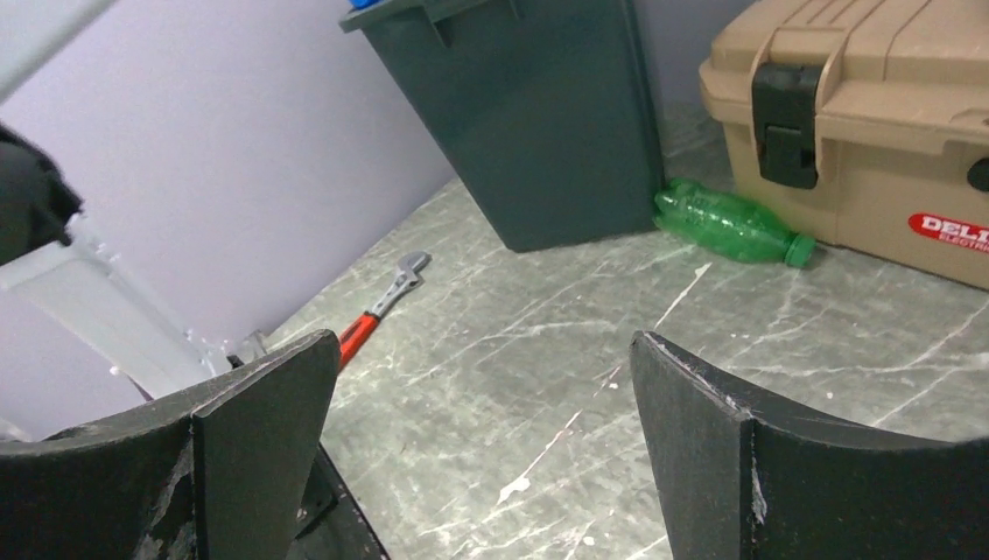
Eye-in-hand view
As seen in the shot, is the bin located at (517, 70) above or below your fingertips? above
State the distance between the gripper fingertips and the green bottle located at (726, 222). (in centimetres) 44.2
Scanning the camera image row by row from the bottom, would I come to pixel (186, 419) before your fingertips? yes
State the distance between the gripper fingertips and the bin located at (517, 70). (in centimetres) 38.5
